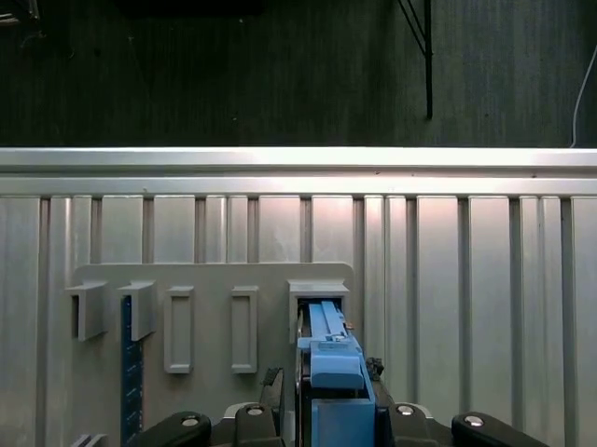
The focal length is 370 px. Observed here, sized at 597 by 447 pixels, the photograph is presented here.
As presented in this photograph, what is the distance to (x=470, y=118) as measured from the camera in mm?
1110

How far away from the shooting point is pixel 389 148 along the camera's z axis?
0.278 metres

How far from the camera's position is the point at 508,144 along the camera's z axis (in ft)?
3.635

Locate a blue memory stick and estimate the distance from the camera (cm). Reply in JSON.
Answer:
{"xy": [127, 373], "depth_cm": 24.4}

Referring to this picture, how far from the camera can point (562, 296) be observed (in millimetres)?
278

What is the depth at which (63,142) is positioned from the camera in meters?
1.098

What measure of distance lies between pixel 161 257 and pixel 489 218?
24.8cm

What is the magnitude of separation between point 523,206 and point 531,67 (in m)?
1.113

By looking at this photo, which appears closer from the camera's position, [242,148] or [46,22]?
[242,148]

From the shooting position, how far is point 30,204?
275 mm

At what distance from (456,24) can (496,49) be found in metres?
0.146

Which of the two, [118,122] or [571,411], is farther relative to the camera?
[118,122]

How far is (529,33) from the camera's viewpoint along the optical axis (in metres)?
1.129

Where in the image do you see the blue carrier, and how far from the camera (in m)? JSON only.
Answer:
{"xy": [333, 366], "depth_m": 0.117}

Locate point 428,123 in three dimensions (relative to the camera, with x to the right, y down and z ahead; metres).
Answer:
(0.390, -0.314, 1.104)

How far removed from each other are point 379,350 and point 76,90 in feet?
3.980

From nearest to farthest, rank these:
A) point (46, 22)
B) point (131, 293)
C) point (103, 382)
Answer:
point (131, 293), point (103, 382), point (46, 22)

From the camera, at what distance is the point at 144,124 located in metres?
1.095

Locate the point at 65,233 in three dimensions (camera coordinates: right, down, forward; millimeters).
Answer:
(-174, 4, 274)
